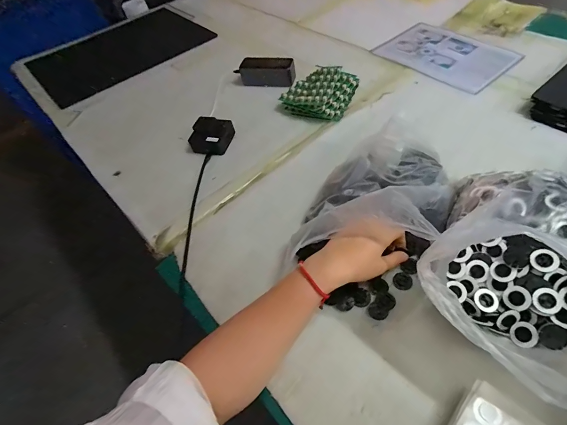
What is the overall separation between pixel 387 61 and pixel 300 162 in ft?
1.370

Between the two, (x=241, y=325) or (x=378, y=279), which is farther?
(x=378, y=279)

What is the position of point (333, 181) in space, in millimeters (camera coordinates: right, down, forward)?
(86, -52, 532)

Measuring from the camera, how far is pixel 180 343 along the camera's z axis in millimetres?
479

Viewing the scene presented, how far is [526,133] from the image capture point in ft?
1.864

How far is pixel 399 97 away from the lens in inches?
26.95

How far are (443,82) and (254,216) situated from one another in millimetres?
527

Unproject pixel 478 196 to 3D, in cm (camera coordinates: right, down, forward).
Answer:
(25.7, -2.1, 39.8)

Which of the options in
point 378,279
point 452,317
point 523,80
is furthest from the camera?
point 523,80

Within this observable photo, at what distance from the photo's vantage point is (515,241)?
1.172ft

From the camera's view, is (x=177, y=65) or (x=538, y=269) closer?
(x=538, y=269)

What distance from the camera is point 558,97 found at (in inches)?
22.24

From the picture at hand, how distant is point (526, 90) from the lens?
0.635 m

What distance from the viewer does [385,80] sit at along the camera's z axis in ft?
2.427

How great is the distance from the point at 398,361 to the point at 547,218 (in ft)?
0.813

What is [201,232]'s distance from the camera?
1.786 feet

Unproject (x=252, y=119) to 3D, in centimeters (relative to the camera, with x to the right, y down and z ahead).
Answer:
(-6.6, -20.9, 72.6)

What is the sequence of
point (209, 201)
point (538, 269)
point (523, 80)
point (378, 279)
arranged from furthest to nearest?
point (523, 80)
point (209, 201)
point (378, 279)
point (538, 269)

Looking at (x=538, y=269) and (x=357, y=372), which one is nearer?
(x=538, y=269)

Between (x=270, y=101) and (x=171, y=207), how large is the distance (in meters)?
0.355

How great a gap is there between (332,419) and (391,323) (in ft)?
0.439

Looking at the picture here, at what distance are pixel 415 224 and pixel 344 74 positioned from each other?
492mm

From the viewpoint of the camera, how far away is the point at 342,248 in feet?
1.312
